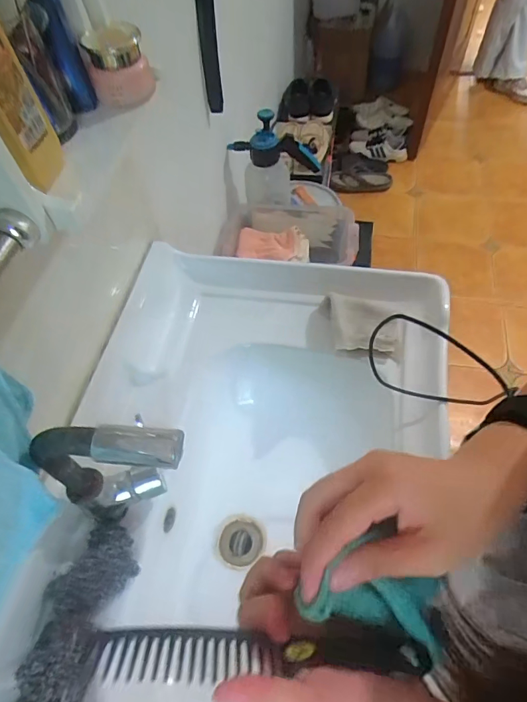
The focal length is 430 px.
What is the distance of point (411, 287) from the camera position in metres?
0.646

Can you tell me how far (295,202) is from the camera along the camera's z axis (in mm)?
1332

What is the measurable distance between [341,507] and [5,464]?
23.6 centimetres

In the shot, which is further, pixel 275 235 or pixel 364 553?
pixel 275 235

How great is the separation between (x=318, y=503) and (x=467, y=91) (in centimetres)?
207.1

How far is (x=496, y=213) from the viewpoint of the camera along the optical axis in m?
1.604

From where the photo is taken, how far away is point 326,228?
3.701 ft

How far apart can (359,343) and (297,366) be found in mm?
98

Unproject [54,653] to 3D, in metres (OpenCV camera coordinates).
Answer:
(-0.201, 0.291, 0.412)

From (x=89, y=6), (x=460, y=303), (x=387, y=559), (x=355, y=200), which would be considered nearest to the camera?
(x=387, y=559)

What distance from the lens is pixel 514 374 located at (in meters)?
1.318

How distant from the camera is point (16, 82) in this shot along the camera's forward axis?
28.9 centimetres

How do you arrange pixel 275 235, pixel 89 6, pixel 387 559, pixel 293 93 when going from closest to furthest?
pixel 387 559
pixel 89 6
pixel 275 235
pixel 293 93

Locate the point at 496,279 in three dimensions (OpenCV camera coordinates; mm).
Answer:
(827, -256, 1522)

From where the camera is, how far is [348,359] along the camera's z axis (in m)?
0.637

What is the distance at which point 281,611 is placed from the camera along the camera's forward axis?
0.829ft

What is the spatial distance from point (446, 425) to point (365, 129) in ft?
5.130

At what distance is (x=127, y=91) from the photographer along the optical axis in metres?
0.387

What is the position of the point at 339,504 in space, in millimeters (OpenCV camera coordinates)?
(42, 85, 237)

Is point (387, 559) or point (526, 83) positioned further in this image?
point (526, 83)

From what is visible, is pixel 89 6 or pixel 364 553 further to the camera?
pixel 89 6

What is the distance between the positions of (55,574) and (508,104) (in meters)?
2.196

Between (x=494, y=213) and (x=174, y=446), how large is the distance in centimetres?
169.8
